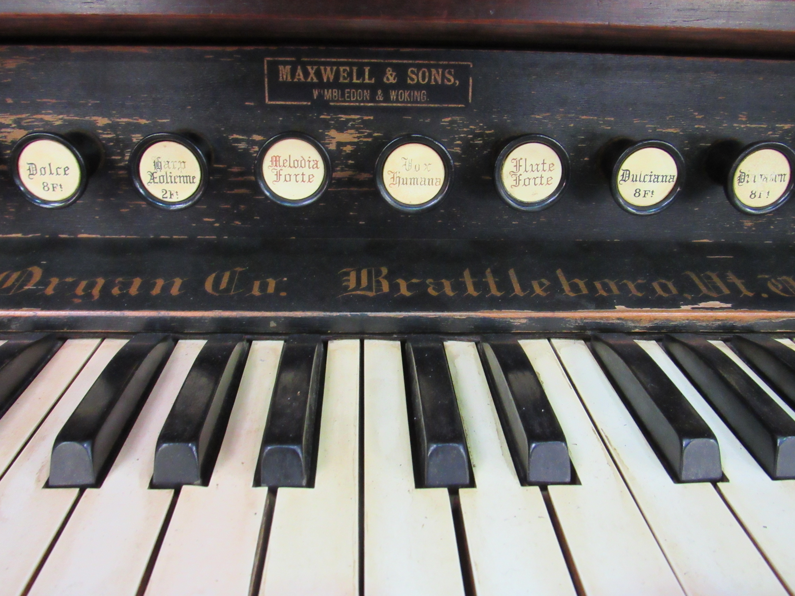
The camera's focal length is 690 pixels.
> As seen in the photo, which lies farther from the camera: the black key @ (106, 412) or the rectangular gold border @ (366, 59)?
The rectangular gold border
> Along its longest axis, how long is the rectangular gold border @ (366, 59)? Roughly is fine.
8 centimeters
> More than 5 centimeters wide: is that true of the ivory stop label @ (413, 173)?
No
